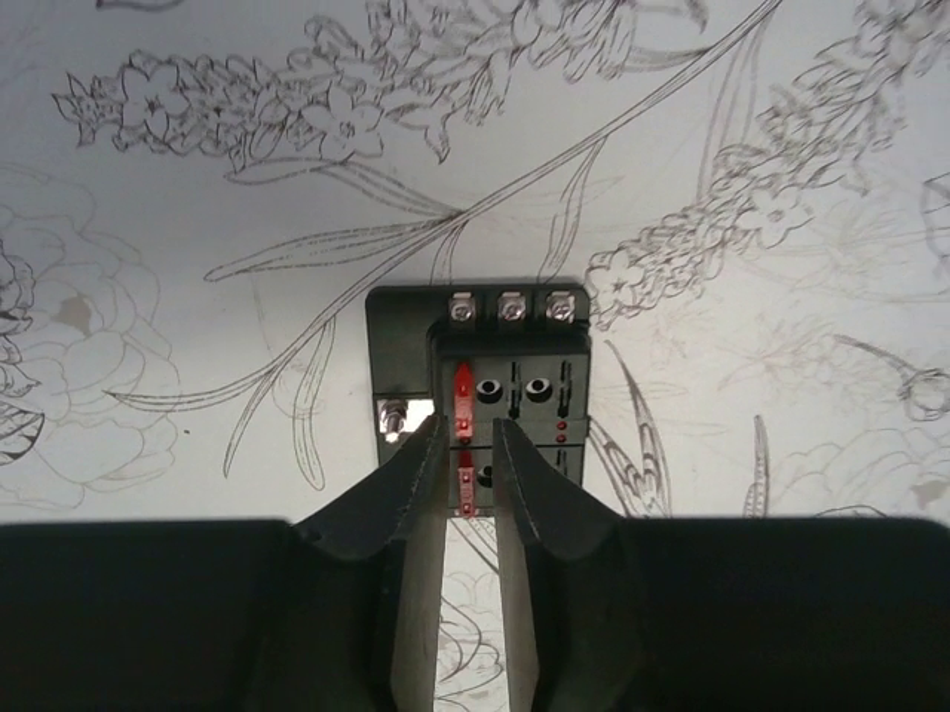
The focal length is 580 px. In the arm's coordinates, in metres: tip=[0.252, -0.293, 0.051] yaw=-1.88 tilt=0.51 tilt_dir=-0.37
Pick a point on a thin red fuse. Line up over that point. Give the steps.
Thin red fuse: at (463, 377)
Spot straight below the gripper: (451, 386)
Gap right in the image ≈ 0.004 m
Gap up in the image ≈ 0.002 m
Image right, in the arm's axes = (cos(yaw), sin(yaw)) = (cos(-1.88), sin(-1.88)) = (-0.304, -0.953)
Image up, in the arm's axes = (-sin(yaw), cos(yaw)) = (0.953, -0.304)
Move = gap right × image right + gap up × image up = 0.004 × (-0.304, -0.953) + 0.002 × (0.953, -0.304) = (0.001, -0.004) m
New position = tip + move = (0.252, -0.293) + (0.001, -0.004) = (0.253, -0.297) m
Length of the move = √(0.001² + (-0.004)²) = 0.004 m
Lined up before moving (within 0.02 m)? 0.004 < 0.02, so yes
